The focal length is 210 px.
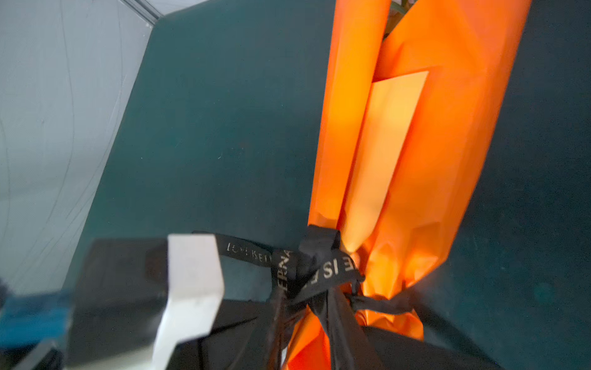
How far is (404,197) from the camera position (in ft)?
0.53

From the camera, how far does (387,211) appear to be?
0.17 meters

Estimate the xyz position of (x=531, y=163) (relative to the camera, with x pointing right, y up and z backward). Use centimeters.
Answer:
(19.8, 1.7, -17.0)

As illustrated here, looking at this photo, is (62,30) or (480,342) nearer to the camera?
(480,342)

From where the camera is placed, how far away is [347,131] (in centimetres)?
18.7

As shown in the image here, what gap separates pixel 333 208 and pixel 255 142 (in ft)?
0.56

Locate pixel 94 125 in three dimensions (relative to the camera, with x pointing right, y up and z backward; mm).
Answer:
(-469, 131, -495)

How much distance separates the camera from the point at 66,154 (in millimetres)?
467

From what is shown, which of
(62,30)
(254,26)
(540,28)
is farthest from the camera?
(62,30)

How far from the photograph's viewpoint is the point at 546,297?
0.498ft

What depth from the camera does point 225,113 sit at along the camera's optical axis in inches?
13.99

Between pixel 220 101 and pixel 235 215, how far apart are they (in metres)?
0.20

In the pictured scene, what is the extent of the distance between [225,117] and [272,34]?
0.496ft

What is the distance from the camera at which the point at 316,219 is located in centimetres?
19.6

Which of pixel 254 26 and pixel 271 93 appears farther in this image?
pixel 254 26

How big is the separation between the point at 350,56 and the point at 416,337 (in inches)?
8.78

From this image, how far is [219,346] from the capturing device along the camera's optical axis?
123mm

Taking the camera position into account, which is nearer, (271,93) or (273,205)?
(273,205)

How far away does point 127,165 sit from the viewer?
0.47 m

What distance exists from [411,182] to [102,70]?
2.230 ft

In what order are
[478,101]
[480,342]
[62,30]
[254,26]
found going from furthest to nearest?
[62,30] > [254,26] > [480,342] > [478,101]

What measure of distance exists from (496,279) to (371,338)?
112 mm

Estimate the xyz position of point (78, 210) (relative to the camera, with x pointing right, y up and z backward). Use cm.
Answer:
(-50.3, -5.5, -49.6)
